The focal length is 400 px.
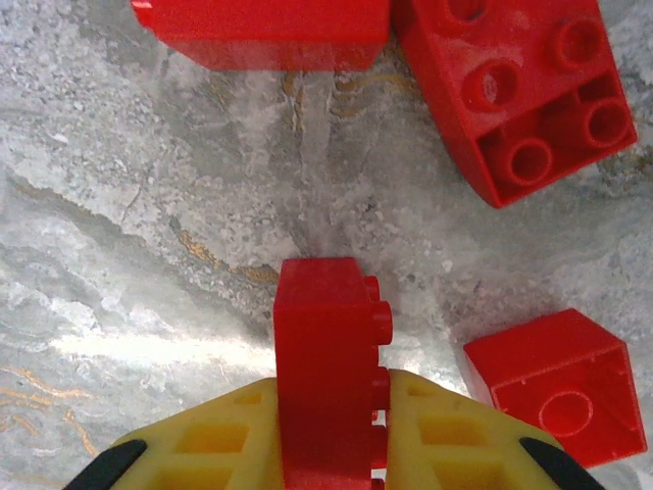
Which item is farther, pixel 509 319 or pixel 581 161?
pixel 509 319

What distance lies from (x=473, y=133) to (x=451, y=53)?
0.052 ft

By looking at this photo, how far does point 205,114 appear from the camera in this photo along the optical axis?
0.318 feet

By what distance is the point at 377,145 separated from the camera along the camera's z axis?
9.9 cm

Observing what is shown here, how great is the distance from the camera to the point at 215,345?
0.113 metres

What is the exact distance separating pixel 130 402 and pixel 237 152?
80 millimetres

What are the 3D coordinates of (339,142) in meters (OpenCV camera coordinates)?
(0.003, -0.026, 0.099)

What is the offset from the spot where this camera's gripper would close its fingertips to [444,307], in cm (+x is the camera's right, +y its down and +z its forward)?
(3.1, -1.8, 1.7)

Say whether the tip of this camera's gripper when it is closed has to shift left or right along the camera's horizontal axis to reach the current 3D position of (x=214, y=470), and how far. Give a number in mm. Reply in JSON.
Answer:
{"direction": "left", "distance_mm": 18}

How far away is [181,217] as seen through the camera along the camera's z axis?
0.338 ft

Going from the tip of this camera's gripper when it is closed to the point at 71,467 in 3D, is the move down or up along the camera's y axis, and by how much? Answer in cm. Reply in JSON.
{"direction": "down", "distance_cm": 3.3}

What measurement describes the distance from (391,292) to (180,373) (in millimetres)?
65

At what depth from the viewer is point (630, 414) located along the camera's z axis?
0.095 meters

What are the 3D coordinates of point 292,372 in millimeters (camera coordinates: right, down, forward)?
(-7, 25, 78)

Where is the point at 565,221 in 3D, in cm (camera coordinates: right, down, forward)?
(6.3, -0.6, 10.5)

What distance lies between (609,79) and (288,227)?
0.251ft

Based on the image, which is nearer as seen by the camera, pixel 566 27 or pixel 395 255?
pixel 566 27

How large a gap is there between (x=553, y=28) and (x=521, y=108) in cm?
1.5

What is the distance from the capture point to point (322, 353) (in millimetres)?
77

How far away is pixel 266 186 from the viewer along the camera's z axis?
0.333 feet

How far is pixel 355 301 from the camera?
77 millimetres

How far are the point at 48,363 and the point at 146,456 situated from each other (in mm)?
76

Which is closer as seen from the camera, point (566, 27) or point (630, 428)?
point (566, 27)

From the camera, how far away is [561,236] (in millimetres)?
106

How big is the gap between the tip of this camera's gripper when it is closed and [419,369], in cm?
3.4
